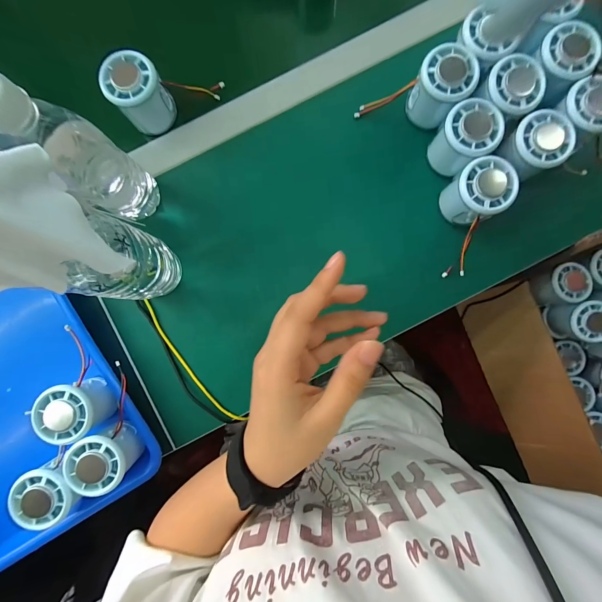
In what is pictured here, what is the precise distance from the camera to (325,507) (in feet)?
0.85

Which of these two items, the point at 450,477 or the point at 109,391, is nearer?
the point at 450,477

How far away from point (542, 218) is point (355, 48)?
1.068 ft

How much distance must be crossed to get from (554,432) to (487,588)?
0.39 m

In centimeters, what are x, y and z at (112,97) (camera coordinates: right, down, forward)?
(-19.3, -20.8, 31.0)

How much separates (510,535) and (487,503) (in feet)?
0.09

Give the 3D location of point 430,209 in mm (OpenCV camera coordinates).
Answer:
(170, -120, 397)

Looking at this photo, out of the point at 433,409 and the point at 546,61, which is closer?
the point at 546,61

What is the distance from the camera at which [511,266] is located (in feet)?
1.29

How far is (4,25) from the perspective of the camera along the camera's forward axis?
1.751 ft

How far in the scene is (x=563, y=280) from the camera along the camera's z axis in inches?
16.87

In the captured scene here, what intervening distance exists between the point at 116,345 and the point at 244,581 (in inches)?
10.32

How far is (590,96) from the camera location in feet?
0.98

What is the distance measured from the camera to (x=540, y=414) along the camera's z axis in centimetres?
45.1

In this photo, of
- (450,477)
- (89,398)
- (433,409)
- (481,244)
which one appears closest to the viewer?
(450,477)

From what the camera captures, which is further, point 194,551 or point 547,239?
point 547,239

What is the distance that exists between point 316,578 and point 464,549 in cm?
9.5

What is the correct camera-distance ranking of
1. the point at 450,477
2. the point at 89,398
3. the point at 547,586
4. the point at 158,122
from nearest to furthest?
1. the point at 547,586
2. the point at 450,477
3. the point at 89,398
4. the point at 158,122

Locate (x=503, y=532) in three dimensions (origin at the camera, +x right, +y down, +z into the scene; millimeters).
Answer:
(128, 147, 191)

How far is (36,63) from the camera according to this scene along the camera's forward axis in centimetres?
59.5

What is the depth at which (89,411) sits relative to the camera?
29.5 cm

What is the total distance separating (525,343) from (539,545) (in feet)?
1.12

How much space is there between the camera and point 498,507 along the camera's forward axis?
0.21 metres
